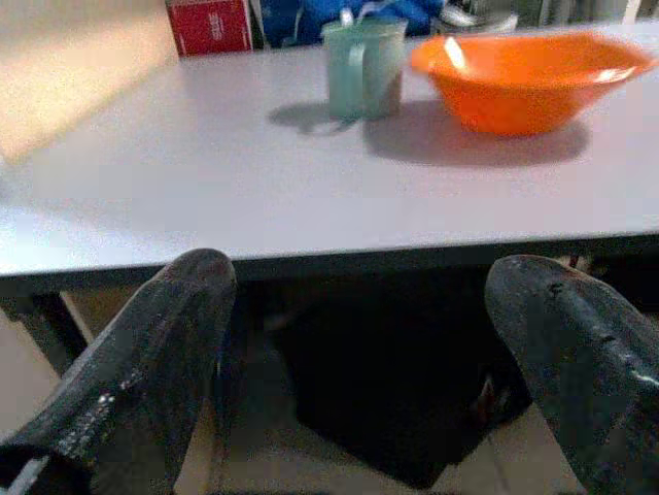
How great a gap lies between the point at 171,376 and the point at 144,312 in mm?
11

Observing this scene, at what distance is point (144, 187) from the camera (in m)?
0.334

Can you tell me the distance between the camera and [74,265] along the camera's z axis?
24.7 cm

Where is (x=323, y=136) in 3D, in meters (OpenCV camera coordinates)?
(-0.006, -0.099, 0.387)

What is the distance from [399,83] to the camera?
408 mm

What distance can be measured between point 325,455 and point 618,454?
35.57 inches

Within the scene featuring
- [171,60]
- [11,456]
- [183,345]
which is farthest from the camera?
[171,60]

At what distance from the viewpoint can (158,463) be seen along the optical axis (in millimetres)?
64

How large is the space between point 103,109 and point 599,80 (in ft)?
1.824

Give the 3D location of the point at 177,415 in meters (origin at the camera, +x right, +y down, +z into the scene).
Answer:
(-0.025, 0.029, 0.069)

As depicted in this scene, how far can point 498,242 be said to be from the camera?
241mm

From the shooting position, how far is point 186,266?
83mm

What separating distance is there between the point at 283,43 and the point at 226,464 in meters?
0.862

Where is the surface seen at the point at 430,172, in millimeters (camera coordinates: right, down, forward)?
(75, -53, 311)

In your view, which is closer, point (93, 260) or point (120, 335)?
point (120, 335)

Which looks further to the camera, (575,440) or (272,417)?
(272,417)

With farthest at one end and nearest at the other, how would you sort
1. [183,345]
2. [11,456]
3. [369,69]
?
[369,69]
[183,345]
[11,456]

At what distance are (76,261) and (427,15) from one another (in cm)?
82.7

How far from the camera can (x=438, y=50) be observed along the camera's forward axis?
40.3cm

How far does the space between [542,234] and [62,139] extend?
18.98 inches

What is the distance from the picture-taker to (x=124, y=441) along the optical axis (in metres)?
0.056

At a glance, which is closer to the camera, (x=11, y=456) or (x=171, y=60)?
(x=11, y=456)

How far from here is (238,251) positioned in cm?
24.6
